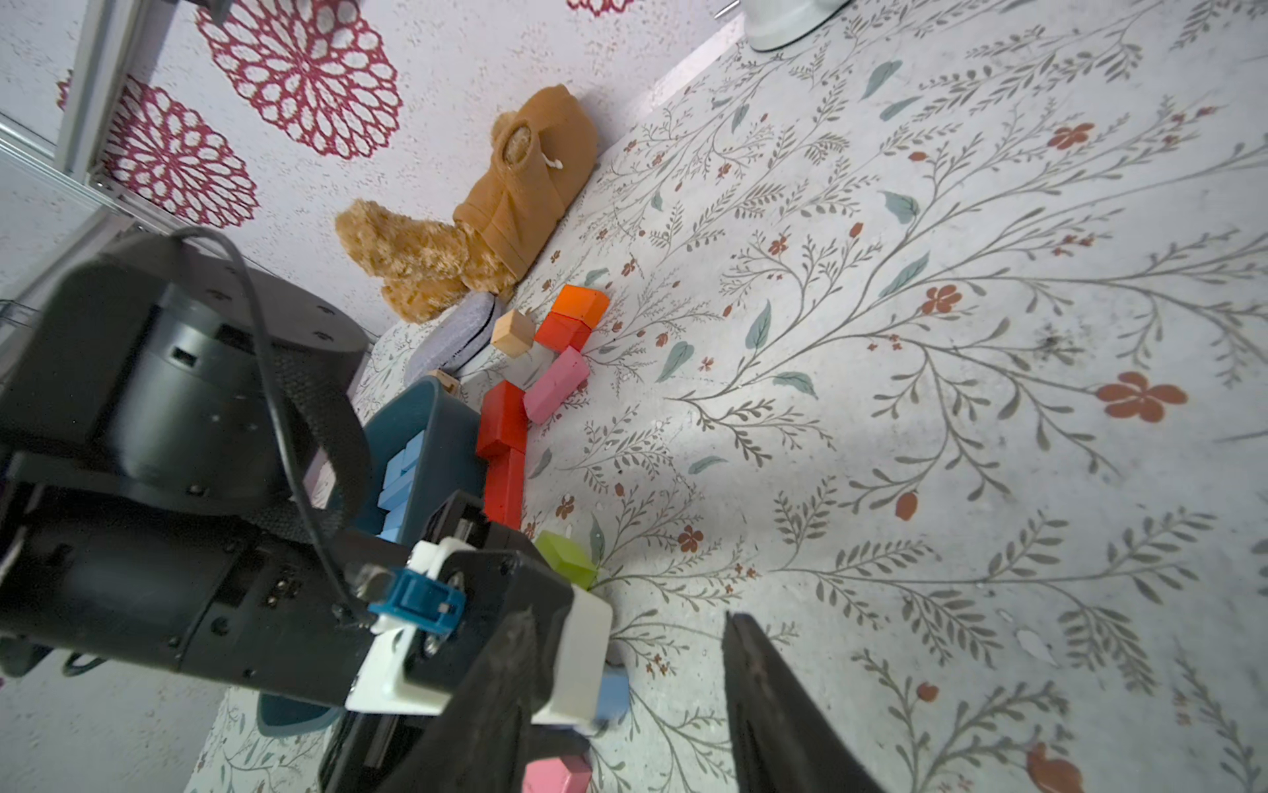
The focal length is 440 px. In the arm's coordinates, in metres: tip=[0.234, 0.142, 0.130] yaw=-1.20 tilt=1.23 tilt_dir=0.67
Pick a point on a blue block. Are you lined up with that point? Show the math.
Blue block: at (614, 686)
Going straight down, the gripper lands at: (836, 692)
Error right in the image ≈ -0.101 m
Error up in the image ≈ 0.006 m
Image right, in the arm's axes = (cos(yaw), sin(yaw)) = (cos(-1.20), sin(-1.20)) = (0.362, -0.932)
Image up, in the arm's axes = (-sin(yaw), cos(yaw)) = (0.932, 0.362)
Move = error right * image right + error up * image up = -0.101 * (0.362, -0.932) + 0.006 * (0.932, 0.362) = (-0.031, 0.096) m
New position = tip + move = (0.234, 0.142) + (-0.031, 0.096) = (0.203, 0.238) m
Length of the move = sqrt((-0.031)^2 + 0.096^2) = 0.101 m
Lined up (within 0.02 m)? 0.101 >= 0.02, so no
